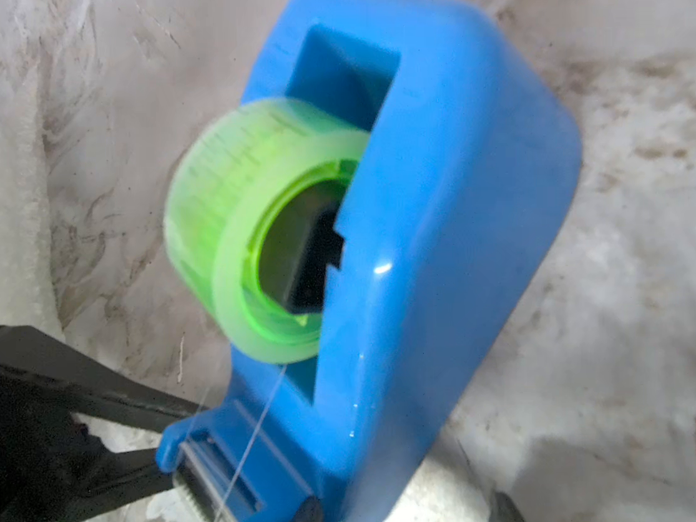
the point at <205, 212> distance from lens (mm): 74
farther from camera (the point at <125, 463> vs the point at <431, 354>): point at <125, 463>
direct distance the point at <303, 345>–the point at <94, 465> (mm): 120
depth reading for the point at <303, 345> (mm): 85
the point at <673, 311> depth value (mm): 77
